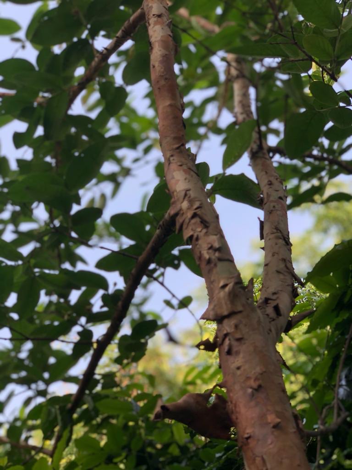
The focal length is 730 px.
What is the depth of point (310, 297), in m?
0.936
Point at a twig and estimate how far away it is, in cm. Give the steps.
Position in the image: (119, 312)
Endpoints: (52, 453), (170, 214)
Span in the image = √((170 − 52)² + (453 − 214)²) = 267 px
Actual span ≈ 42.2 cm
Depth = focal length × actual span / span in the image = 730 × 42.2 / 267 = 115.4 cm
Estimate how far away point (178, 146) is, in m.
0.881
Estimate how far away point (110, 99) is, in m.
1.358
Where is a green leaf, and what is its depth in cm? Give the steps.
Position in the image: (41, 191)
Endpoints: (11, 185), (70, 196)
Span in the image = √((70 − 11)² + (196 − 185)²) = 60 px
Actual span ≈ 10.1 cm
Depth = focal length × actual span / span in the image = 730 × 10.1 / 60 = 122.9 cm
